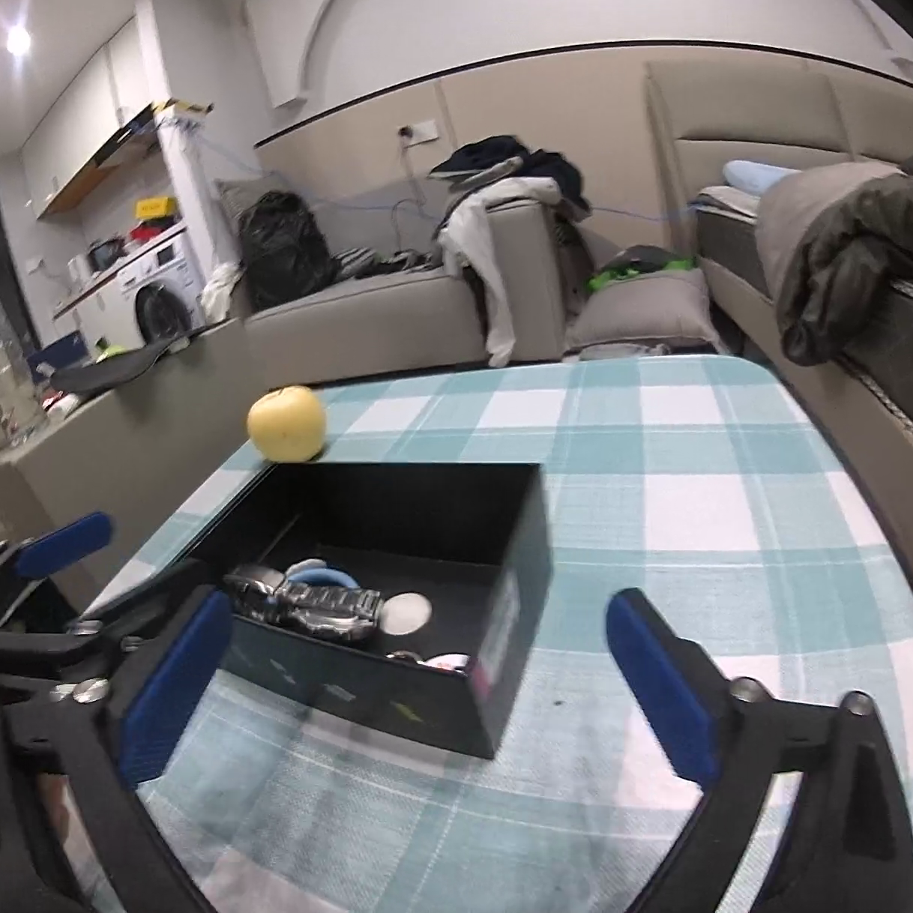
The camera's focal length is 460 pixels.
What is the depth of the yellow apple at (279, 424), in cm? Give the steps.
Real size ≈ 7.5 cm
Endpoints: (246, 424), (325, 424)
Size in the image = 325 - 246 = 79 px
Depth = focal length * real size / size in the image = 460 * 7.5 / 79 = 43.7 cm
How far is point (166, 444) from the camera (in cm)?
46.8
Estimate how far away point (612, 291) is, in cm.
135.3
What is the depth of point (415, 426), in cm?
44.8
